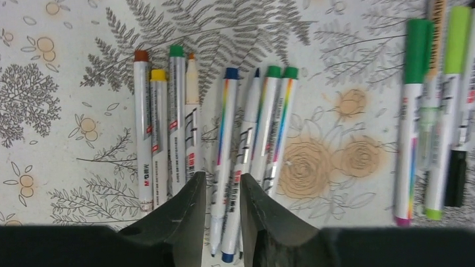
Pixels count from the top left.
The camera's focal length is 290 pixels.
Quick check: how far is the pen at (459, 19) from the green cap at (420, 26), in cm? I'd say 2.5 cm.
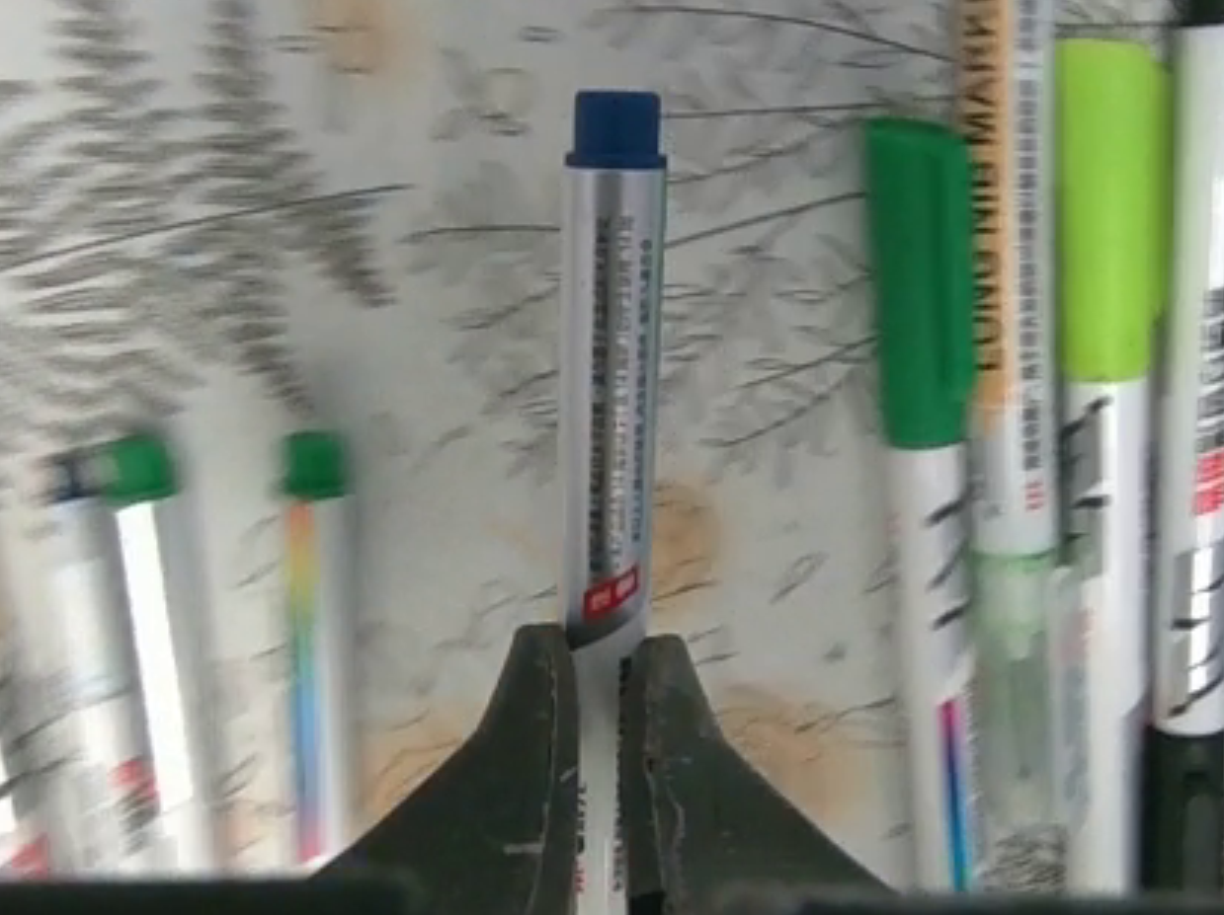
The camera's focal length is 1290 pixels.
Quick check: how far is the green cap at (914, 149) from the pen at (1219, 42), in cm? I'd say 3.8 cm.
